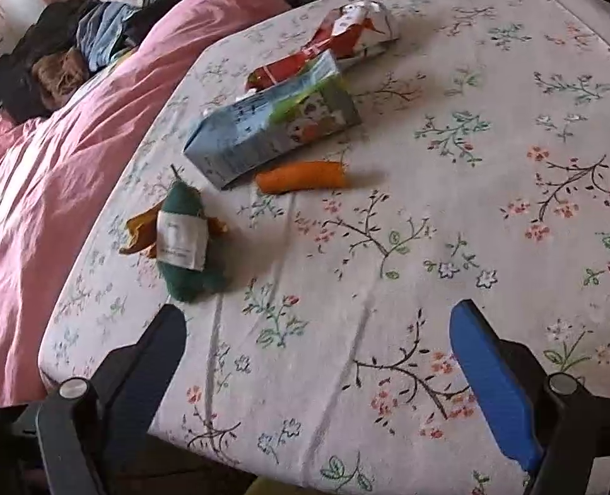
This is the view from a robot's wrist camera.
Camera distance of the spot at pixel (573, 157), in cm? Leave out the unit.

15.3

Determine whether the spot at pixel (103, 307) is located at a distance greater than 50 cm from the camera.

No.

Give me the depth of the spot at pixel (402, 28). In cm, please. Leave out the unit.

30.3

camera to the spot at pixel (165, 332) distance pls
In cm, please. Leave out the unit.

10.2

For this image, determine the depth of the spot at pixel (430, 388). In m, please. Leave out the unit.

0.139

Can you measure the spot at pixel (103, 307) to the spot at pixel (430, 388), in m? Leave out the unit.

0.258

